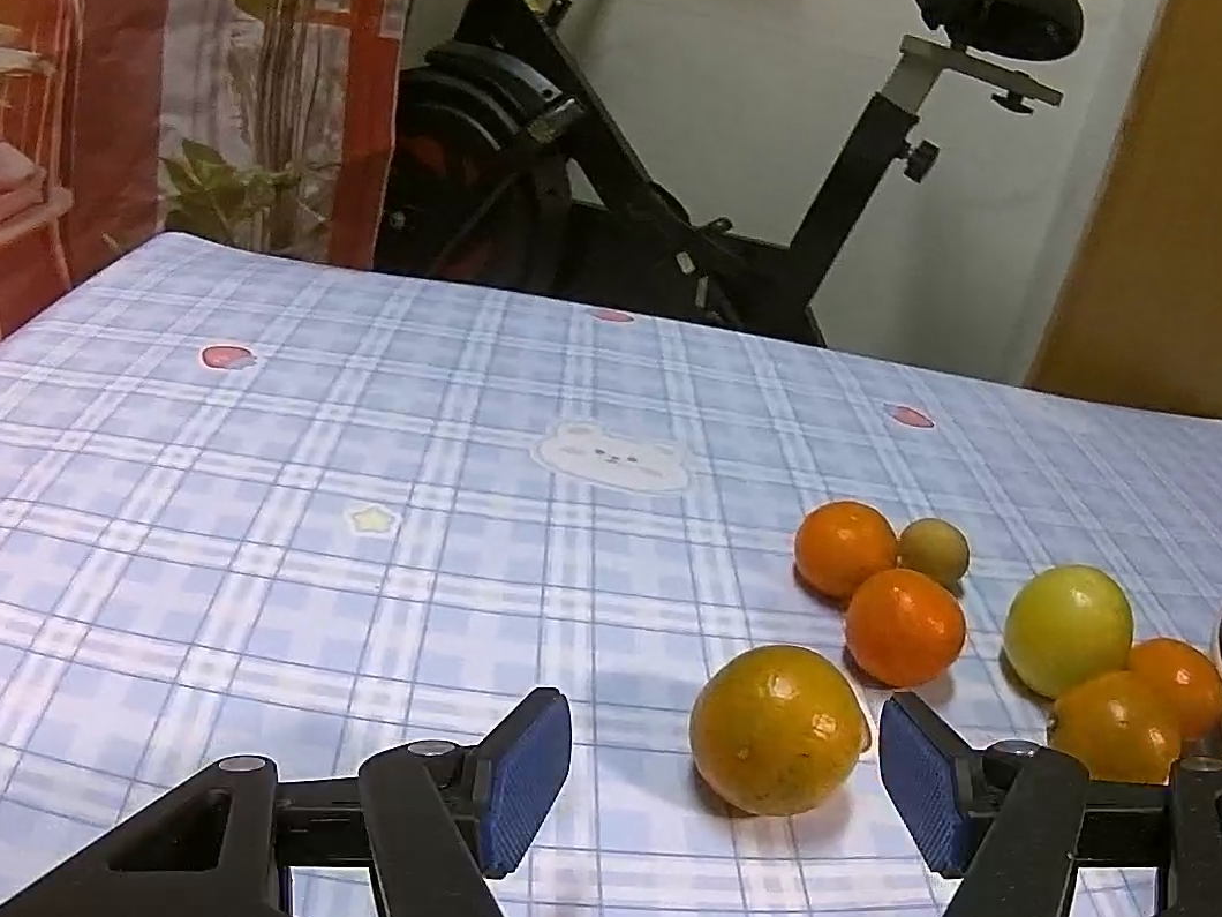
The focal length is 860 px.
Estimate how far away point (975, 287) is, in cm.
129.1
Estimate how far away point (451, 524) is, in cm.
28.6
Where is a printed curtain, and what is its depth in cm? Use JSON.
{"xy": [104, 13], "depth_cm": 54.9}
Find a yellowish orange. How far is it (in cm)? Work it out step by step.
Pixel: (778, 728)
Edges: (714, 795), (838, 670)
Span in the image = √((838 − 714)² + (795 − 670)²) = 176 px
Actual span ≈ 4.3 cm
Distance from the camera = focal length × actual span ÷ span in the image = 860 × 4.3 ÷ 176 = 21.0 cm
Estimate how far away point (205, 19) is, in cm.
67.0
